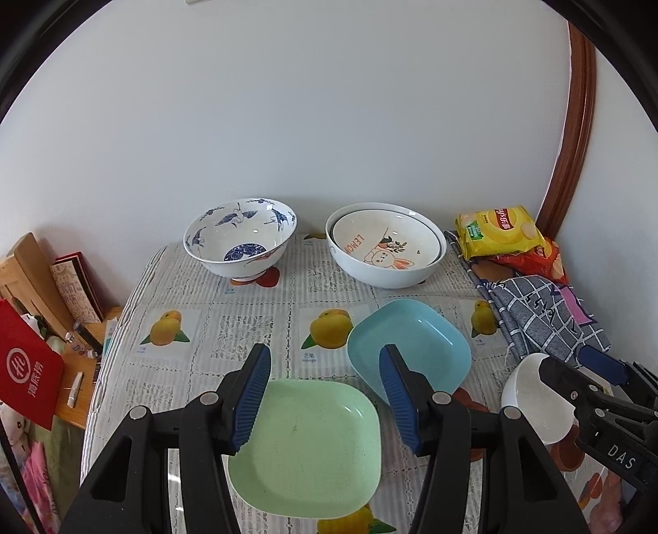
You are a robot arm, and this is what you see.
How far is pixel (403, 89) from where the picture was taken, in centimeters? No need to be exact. 32 centimeters
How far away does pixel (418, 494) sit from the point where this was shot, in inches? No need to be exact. 7 inches
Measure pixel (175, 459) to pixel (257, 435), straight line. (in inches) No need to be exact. 4 inches
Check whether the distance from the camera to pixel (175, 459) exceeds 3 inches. Yep
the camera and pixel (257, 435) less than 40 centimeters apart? Yep
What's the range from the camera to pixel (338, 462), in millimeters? 209 millimeters
